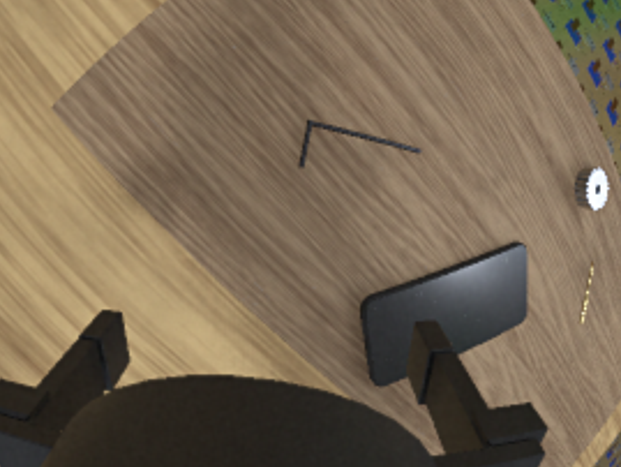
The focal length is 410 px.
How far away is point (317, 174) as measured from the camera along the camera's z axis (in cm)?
23.9

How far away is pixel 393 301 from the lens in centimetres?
26.0

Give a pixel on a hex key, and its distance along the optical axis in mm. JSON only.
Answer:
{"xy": [349, 132], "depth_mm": 238}

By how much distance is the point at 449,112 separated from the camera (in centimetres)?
25.9

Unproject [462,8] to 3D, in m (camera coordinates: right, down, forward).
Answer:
(0.112, -0.159, 0.250)

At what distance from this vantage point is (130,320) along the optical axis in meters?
0.222

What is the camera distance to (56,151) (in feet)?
0.635

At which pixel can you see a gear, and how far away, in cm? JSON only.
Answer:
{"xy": [589, 188], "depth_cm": 29.6}

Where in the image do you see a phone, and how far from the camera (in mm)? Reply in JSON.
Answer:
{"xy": [451, 299], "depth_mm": 274}

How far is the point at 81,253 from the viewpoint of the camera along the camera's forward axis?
0.207 meters

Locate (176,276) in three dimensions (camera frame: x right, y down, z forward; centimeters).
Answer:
(-7.6, 2.5, 22.6)

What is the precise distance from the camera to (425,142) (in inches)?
10.12

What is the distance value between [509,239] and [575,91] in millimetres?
152

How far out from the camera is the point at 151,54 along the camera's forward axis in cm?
19.9
